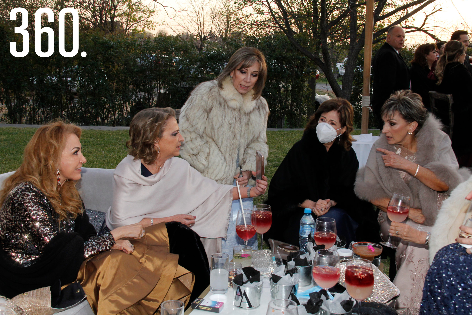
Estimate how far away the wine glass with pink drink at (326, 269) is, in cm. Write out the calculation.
Edge pixels: (326, 248), (326, 289)
True size: about 19.1 cm
Size in pixels = 289 - 248 = 41 px
Focal length: about 370 px
Depth = focal length * true size / size in pixels = 370 * 19.1 / 41 = 172.4 cm
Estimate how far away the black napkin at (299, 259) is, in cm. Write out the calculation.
Edge pixels: (287, 261), (312, 261)
True size: about 13.4 cm
Size in pixels = 312 - 287 = 25 px
Depth = focal length * true size / size in pixels = 370 * 13.4 / 25 = 198.3 cm
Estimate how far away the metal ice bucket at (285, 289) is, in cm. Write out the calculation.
Edge pixels: (270, 288), (297, 288)
True size: about 13.0 cm
Size in pixels = 297 - 270 = 27 px
Depth = focal length * true size / size in pixels = 370 * 13.0 / 27 = 178.1 cm
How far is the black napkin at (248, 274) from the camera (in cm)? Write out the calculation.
Edge pixels: (233, 279), (259, 274)
True size: about 13.5 cm
Size in pixels = sqrt((259 - 233)^2 + (279 - 274)^2) = 26 px
Depth = focal length * true size / size in pixels = 370 * 13.5 / 26 = 192.1 cm
